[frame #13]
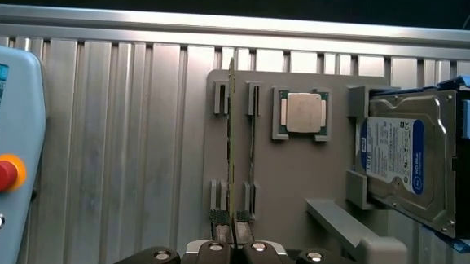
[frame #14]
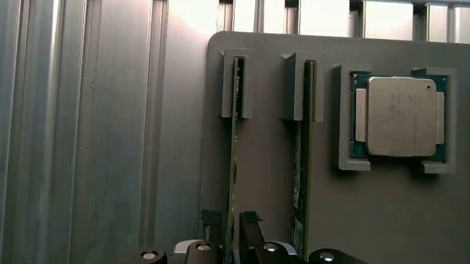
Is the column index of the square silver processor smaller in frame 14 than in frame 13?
No.
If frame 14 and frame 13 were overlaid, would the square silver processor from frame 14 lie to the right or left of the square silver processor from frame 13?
Right.
